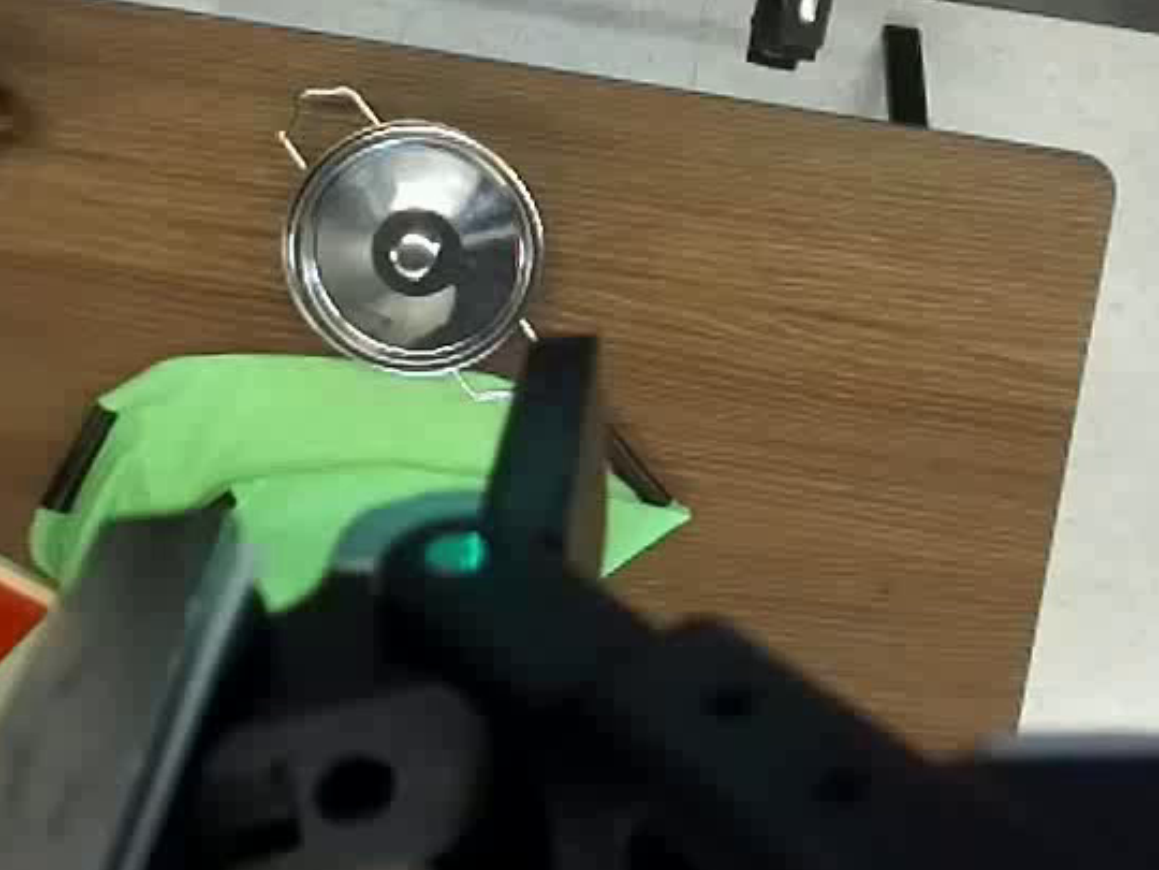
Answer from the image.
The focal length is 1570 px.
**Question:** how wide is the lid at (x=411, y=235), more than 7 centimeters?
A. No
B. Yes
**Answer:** B

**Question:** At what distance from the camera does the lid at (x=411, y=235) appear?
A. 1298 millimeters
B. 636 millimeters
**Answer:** B

